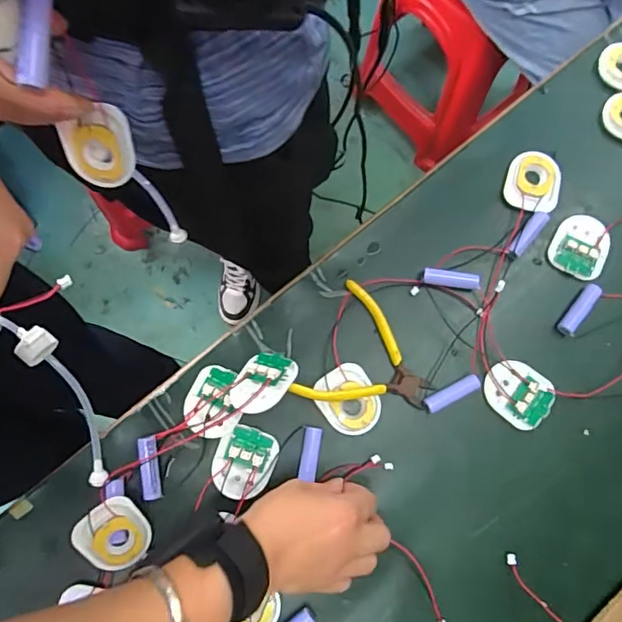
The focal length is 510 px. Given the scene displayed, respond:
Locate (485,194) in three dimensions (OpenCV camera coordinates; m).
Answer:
(0.165, -0.110, 0.481)

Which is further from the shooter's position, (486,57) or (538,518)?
(486,57)

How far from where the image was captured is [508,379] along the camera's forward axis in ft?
1.45

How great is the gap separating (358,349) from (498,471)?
15.7 centimetres

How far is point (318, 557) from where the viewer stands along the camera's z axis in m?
0.34

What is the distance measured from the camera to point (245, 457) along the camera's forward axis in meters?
0.42

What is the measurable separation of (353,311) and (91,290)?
39.78 inches

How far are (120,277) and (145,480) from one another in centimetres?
97.2

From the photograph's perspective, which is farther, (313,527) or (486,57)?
(486,57)

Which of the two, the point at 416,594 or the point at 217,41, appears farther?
the point at 416,594

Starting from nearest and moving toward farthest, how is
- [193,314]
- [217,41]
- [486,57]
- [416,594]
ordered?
[217,41] → [416,594] → [486,57] → [193,314]

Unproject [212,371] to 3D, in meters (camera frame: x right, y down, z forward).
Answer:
(-0.085, 0.052, 0.437)

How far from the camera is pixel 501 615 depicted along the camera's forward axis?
0.41 metres

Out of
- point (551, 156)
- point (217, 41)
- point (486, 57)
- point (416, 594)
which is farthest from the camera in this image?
point (486, 57)

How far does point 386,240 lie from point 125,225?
2.986 feet

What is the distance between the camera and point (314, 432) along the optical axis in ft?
1.41

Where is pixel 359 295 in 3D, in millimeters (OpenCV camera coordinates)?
(43, -14, 452)

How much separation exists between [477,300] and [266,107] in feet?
0.81

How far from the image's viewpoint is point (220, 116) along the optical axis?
0.37 metres

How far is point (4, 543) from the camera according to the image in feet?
1.34

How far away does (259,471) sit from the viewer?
1.391 feet

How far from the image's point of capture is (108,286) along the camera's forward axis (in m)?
1.28

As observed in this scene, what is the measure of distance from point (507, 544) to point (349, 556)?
150mm
